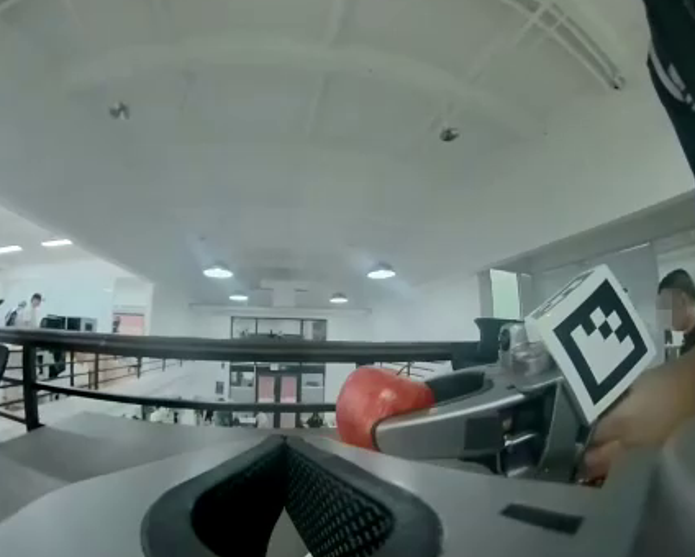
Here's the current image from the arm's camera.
### If I'm looking through this camera, how far away is the surface at <140, 223>?
[A] 622 cm
[B] 309 cm
B

### Am I right that the surface at <222, 431> is closer to the camera than the surface at <258, 218>, or not?
[A] No
[B] Yes
B

### Is the surface at <112, 195> in front of the surface at <141, 244>, as seen from the camera?
[A] No
[B] Yes
B

### The surface at <112, 195> is how far from the surface at <140, 223>?
[A] 48 cm
[B] 226 cm
[C] 135 cm
[D] 81 cm
D

